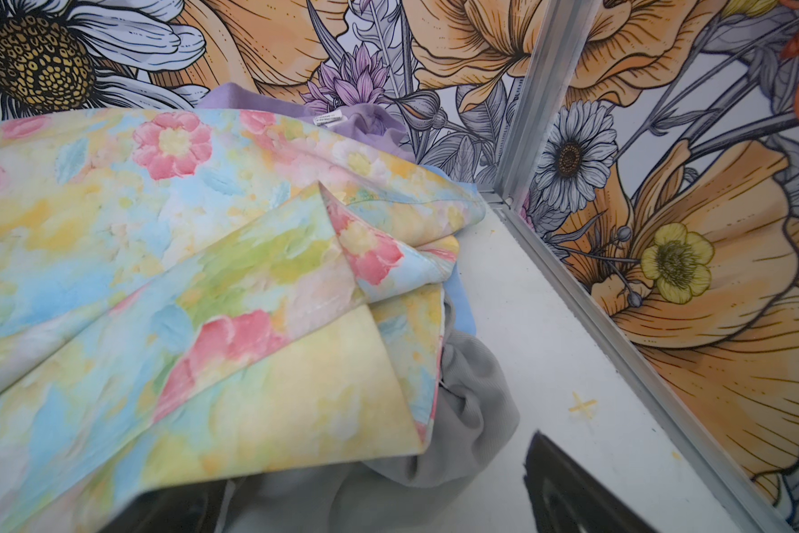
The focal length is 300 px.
**Question:** Which is nearer to the fingers' tips: the lilac cloth seen at (370, 126) or the small yellow cross?
**Answer:** The small yellow cross.

**Question:** Looking down from my wrist, is the pastel floral cloth seen at (100, 372) off to my left? (Y/N)
**Answer:** Y.

**Question:** What's the remaining forward stroke to the pastel floral cloth seen at (100, 372)?
**Answer:** 1.2 in.

